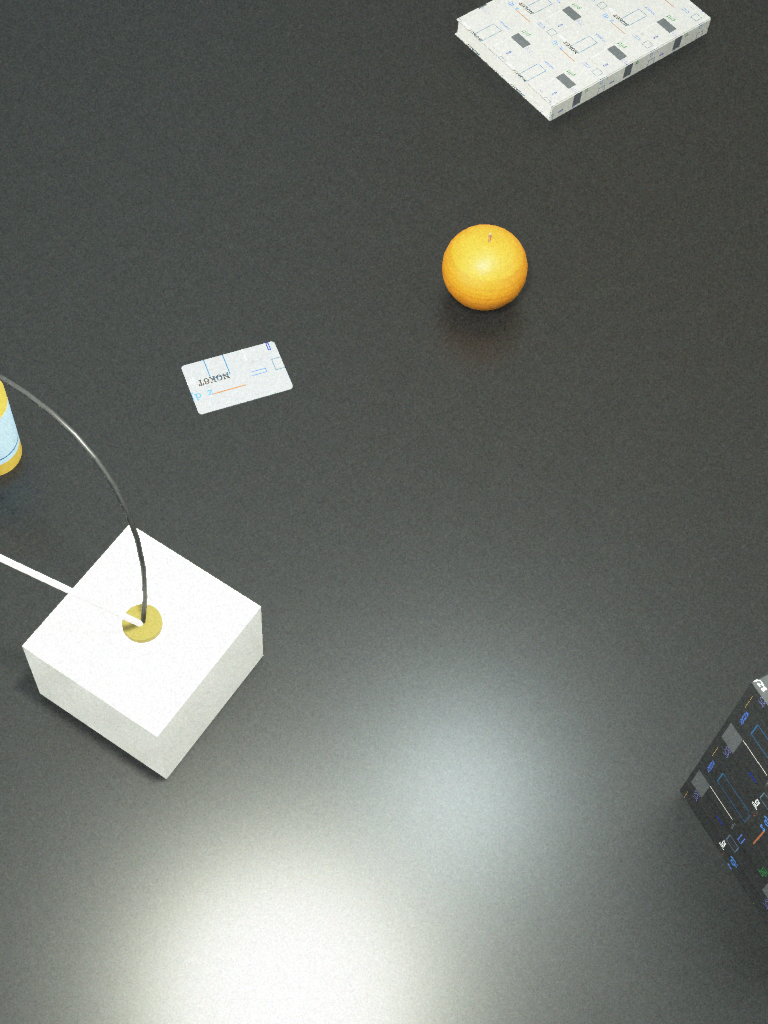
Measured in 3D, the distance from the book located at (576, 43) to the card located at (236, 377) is 0.52 m.
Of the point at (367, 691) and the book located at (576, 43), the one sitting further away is the book located at (576, 43).
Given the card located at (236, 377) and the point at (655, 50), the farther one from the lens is the point at (655, 50).
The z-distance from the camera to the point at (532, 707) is 1.15 m.
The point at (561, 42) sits 1.50 m from the camera.
